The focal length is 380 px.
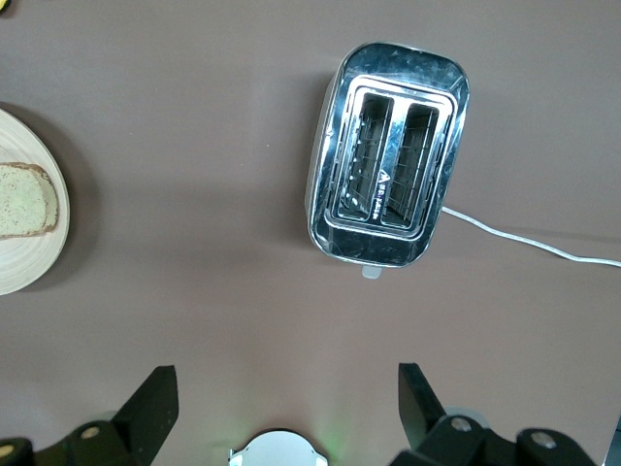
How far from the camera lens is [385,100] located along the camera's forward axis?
1.357 feet

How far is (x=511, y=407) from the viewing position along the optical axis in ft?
2.403

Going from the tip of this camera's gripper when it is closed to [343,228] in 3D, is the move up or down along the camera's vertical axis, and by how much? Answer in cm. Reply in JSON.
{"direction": "up", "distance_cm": 6.7}

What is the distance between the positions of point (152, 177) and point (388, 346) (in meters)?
0.499

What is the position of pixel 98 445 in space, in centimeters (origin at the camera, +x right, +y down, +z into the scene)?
(-5.7, 5.6, 9.8)

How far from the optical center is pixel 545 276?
665mm

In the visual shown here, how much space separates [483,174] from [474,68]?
0.165m

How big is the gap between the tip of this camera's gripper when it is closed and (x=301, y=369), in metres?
0.558

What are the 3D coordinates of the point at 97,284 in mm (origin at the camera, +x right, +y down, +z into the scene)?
(-366, 86, 633)

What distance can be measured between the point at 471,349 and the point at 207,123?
61.0 centimetres

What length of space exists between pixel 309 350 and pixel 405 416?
1.854 ft

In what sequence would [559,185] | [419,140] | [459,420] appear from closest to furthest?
[459,420]
[419,140]
[559,185]

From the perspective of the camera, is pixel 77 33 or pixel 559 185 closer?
pixel 77 33

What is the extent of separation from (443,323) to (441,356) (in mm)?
68

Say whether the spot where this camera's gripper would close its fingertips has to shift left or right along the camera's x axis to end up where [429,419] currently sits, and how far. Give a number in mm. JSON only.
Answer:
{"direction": "right", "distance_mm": 46}

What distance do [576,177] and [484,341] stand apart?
0.326 m

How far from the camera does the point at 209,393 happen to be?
2.271ft

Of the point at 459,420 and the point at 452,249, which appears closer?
the point at 459,420

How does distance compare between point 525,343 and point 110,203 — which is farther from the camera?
point 525,343

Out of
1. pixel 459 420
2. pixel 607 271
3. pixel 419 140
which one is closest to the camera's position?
pixel 459 420

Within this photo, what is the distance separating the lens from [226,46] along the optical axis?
1.810 feet

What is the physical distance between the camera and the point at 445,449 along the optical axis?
9.4 cm

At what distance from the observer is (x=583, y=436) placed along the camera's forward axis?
2.491ft

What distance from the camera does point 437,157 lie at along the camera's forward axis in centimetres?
43.0

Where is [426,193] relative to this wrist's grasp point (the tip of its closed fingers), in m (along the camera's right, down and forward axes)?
(0.144, -0.108, 0.278)

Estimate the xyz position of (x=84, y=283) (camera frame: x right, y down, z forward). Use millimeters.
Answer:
(-386, 84, 631)

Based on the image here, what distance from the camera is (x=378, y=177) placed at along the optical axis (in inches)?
16.86
